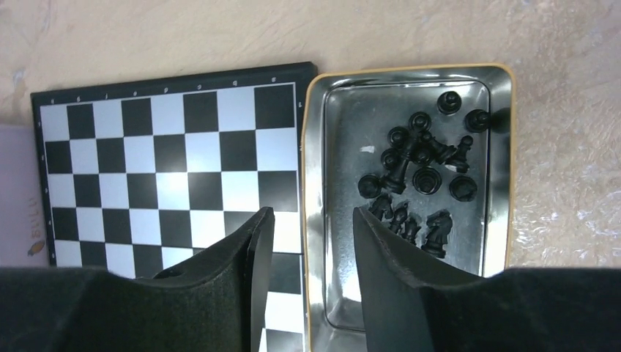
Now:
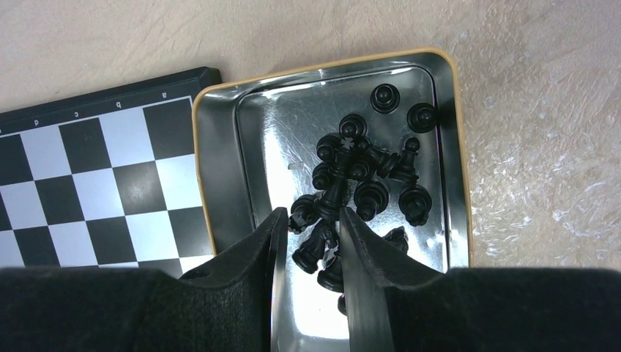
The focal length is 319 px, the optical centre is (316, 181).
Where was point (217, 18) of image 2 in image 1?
[322, 27]
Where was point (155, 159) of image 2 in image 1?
[256, 128]
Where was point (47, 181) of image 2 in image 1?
[163, 137]
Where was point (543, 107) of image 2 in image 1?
[577, 124]
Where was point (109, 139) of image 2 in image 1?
[221, 109]
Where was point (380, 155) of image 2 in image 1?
[440, 146]
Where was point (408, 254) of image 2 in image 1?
[451, 231]
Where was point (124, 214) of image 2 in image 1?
[221, 170]
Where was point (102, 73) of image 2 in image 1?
[220, 59]
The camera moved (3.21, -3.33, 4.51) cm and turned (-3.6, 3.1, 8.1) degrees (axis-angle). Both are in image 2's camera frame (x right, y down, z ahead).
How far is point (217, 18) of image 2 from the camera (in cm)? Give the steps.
In image 1: (322, 27)
Lens distortion: small
Corrected for the turn = (322, 27) rotated by (3.6, -3.1, -8.1) degrees = (281, 3)
Shift in x = 281 - 217 = 64 px
Pixels from centre = 281 - 316 = -35 px
Depth = (focal length * move right - pixels from centre * move ahead) / shift = (319 * 3.21 - (-35) * 4.51) / 64 = (1023.99 - (-157.85)) / 64 = 1181.84 / 64 = 18.5 cm
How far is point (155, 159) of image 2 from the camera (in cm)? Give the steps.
In image 1: (256, 128)
Lens distortion: small
Corrected for the turn = (256, 128) rotated by (3.6, -3.1, -8.1) degrees = (229, 117)
Shift in x = 229 - 155 = 74 px
Pixels from centre = 229 - 316 = -87 px
Depth = (focal length * move right - pixels from centre * move ahead) / shift = (319 * 3.21 - (-87) * 4.51) / 74 = (1023.99 - (-392.37)) / 74 = 1416.36 / 74 = 19.1 cm
